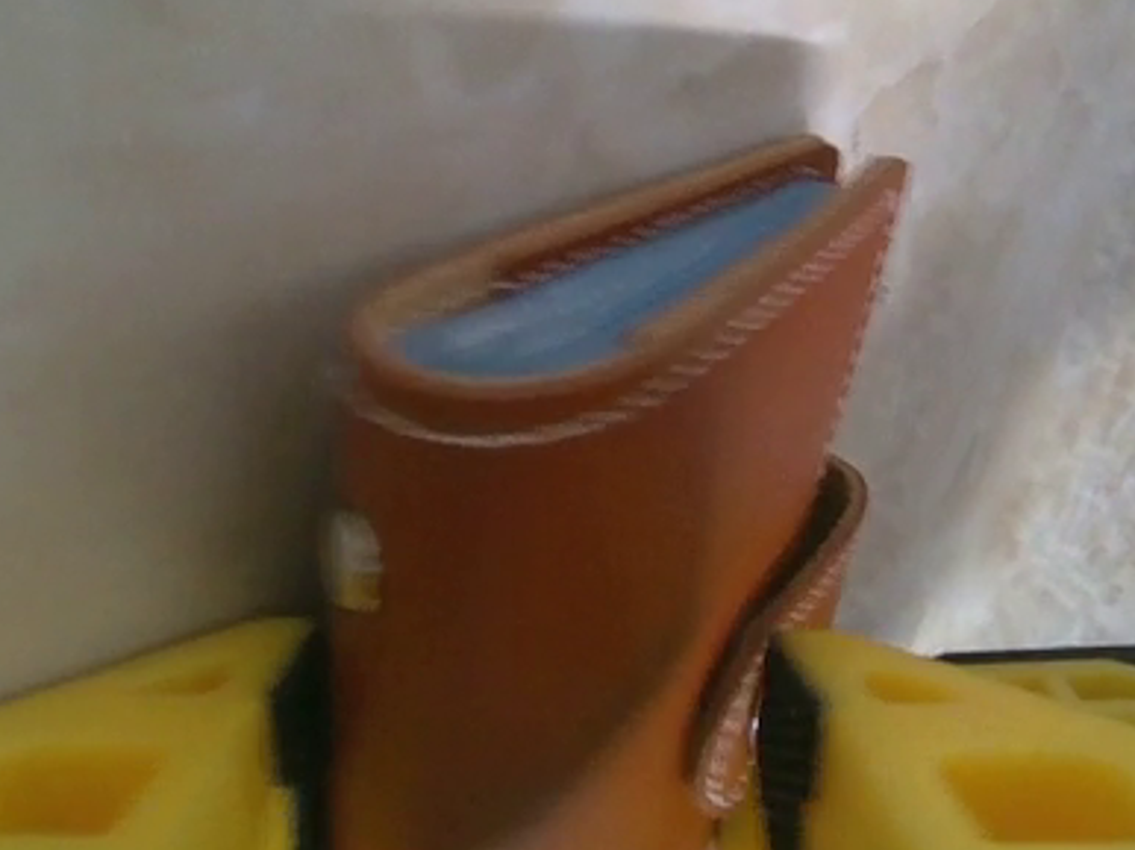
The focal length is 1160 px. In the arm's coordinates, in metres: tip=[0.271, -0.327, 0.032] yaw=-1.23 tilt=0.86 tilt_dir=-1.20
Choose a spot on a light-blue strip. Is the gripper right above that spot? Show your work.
Light-blue strip: pixel (604, 283)
Spot straight below the gripper: (549, 679)
Gap right in the picture: about 0.012 m
Gap up in the picture: about 0.031 m
Picture right, in the arm's axes = (cos(yaw), sin(yaw)) = (cos(-1.23), sin(-1.23)) = (0.334, -0.942)
Picture up, in the arm's axes = (-sin(yaw), cos(yaw)) = (0.942, 0.334)
Move = gap right * picture right + gap up * picture up = 0.012 * (0.334, -0.942) + 0.031 * (0.942, 0.334) = (0.033, -0.001) m
Goal = tip + move = (0.271, -0.327) + (0.033, -0.001) = (0.304, -0.328) m
Distance to move = sqrt(0.033^2 + (-0.001)^2) = 0.033 m
Lined up (within 0.02 m)? 0.033 >= 0.02, so no
